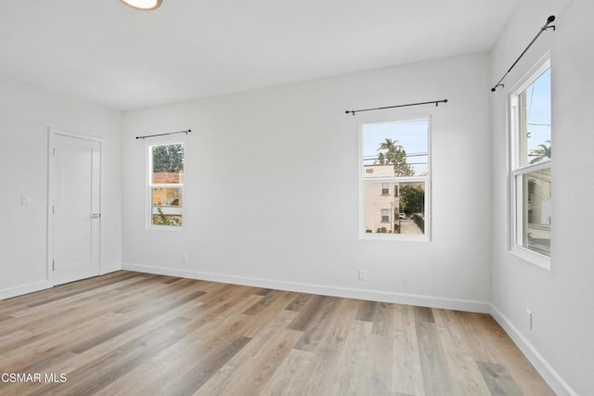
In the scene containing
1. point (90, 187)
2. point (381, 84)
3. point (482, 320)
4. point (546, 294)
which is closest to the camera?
point (546, 294)

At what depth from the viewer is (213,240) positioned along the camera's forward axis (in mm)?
4535

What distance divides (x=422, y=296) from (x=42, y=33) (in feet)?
15.3

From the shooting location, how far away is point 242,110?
4.36m

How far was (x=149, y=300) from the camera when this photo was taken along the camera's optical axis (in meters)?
3.67

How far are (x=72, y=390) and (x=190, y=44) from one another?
3011 mm

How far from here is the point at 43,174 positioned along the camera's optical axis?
415 cm

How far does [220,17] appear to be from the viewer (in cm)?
258

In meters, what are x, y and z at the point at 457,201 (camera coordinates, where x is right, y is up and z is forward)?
(1.75, -0.04, 3.29)

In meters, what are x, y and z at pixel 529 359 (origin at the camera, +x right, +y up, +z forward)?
(1.73, -1.20, 2.24)

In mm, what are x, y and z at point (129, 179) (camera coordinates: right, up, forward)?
(-2919, 323, 5242)

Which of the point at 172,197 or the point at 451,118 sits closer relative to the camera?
the point at 451,118

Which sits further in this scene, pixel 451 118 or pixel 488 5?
pixel 451 118

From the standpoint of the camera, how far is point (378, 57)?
3.32 meters

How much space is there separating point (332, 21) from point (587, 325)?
277cm

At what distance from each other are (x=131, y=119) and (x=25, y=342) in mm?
3768

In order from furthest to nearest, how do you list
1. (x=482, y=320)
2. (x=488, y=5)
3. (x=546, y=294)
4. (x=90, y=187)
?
(x=90, y=187)
(x=482, y=320)
(x=488, y=5)
(x=546, y=294)

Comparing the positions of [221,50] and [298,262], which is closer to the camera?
[221,50]

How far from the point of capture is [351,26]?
8.99ft

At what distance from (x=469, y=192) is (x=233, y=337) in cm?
281

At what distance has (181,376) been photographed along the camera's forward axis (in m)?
2.06

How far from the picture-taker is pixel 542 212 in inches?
88.7

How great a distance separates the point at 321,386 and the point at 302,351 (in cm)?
48
